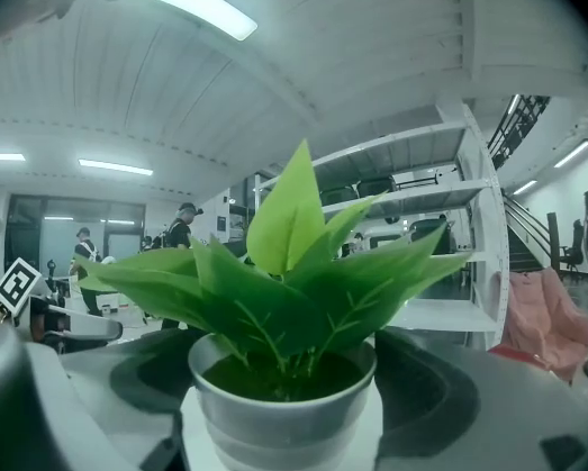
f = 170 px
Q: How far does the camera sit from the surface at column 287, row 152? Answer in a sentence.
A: The depth of the surface at column 287, row 152 is 2.48 meters.
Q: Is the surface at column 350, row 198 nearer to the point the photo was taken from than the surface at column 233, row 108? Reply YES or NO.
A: YES
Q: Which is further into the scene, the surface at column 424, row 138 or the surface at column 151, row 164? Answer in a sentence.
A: Seen from the camera, of the surface at column 424, row 138 and the surface at column 151, row 164 the further one is the surface at column 151, row 164.
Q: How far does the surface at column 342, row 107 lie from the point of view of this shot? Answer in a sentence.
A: From the viewpoint of this photo, the surface at column 342, row 107 is 1.83 meters away.
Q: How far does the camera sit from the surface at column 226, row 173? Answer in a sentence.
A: The estimated depth of the surface at column 226, row 173 from the camera is 3.19 meters.
